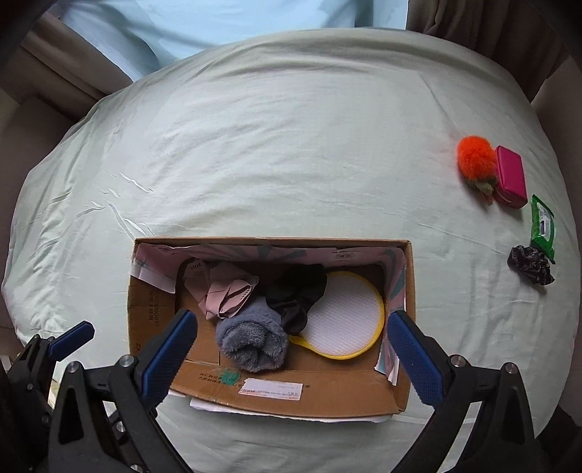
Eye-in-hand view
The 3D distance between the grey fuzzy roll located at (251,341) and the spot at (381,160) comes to twenty-nine centimetres.
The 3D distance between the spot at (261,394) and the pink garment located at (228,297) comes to twelve centimetres.
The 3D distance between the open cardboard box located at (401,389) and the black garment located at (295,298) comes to fifteen centimetres.
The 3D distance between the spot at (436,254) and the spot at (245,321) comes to twenty-five centimetres.
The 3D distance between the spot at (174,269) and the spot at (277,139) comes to twenty-five centimetres.
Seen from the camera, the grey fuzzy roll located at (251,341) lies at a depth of twenty-one centimetres.
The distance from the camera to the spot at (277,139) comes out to thirty-four centimetres.
